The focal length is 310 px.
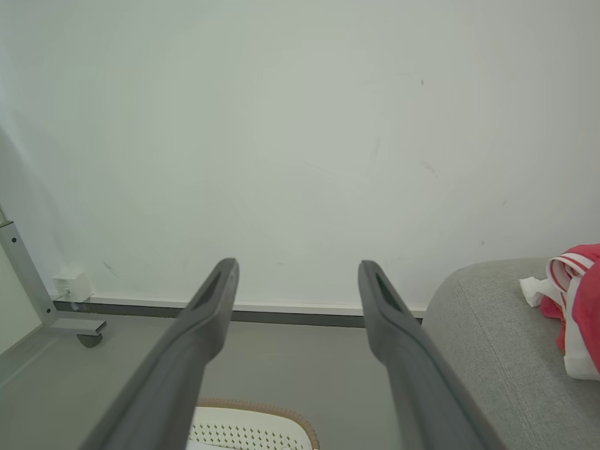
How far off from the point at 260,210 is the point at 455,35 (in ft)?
1.70

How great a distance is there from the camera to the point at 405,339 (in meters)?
0.07

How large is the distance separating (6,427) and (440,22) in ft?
3.99

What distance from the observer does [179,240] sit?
82.6cm

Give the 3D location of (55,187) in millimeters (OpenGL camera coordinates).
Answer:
(-677, 105, -842)

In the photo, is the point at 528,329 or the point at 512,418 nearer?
the point at 512,418

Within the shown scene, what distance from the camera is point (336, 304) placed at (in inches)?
31.75

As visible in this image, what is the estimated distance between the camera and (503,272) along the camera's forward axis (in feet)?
1.34

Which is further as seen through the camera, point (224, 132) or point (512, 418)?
point (224, 132)

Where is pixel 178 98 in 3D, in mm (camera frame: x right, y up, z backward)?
(-266, 277, -687)

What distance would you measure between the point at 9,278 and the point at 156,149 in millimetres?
515

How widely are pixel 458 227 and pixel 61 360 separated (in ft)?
3.57

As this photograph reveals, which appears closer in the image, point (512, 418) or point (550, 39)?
point (512, 418)

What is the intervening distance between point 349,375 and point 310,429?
0.913 feet

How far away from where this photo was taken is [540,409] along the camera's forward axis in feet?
0.77

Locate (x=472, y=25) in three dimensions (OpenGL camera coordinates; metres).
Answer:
(0.299, 0.346, -0.538)

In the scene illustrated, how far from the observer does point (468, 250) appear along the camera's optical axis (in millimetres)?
683

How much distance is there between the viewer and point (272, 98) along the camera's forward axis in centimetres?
64.9

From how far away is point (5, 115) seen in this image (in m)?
0.79

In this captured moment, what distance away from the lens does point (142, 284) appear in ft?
3.00

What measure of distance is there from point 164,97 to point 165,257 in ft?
1.37

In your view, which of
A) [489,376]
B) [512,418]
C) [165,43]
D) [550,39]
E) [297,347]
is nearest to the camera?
[512,418]

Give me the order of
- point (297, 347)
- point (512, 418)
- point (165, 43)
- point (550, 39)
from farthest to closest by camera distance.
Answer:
point (297, 347) > point (165, 43) > point (550, 39) > point (512, 418)
